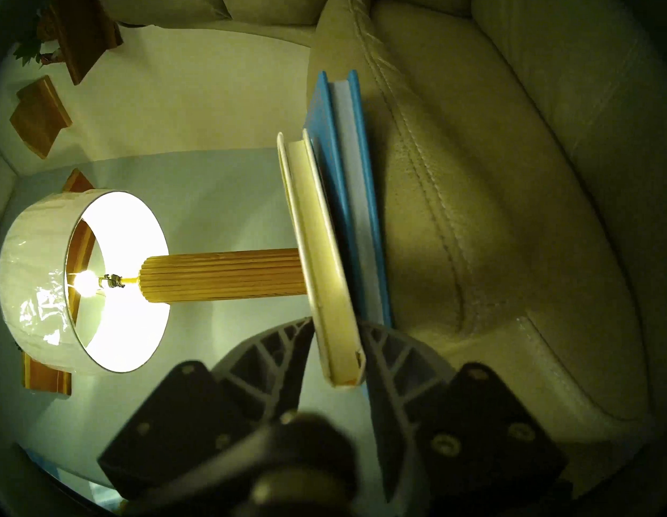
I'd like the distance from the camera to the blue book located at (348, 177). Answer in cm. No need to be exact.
It's about 13 cm away.
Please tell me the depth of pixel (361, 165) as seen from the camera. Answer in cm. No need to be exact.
That's 13 cm.
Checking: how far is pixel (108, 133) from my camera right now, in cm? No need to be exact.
I'd say 105 cm.
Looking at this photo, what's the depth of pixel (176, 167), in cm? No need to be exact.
119 cm or so.
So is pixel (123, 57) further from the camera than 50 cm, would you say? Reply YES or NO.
YES.
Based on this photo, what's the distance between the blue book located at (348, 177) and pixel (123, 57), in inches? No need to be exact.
approx 49 in
